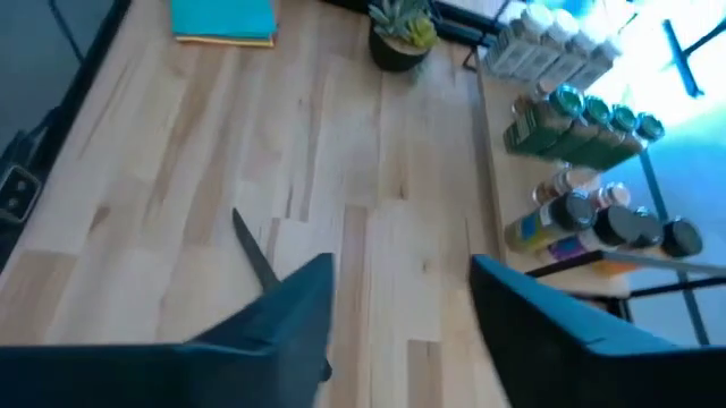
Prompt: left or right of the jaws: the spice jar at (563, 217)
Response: right

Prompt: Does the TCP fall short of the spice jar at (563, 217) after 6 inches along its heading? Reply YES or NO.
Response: YES.

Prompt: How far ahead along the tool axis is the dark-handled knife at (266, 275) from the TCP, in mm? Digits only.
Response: 252

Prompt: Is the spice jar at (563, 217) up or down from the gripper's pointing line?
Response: down

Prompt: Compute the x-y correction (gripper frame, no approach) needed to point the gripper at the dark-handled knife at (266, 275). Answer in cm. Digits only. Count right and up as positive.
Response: [-12.4, -15.8]

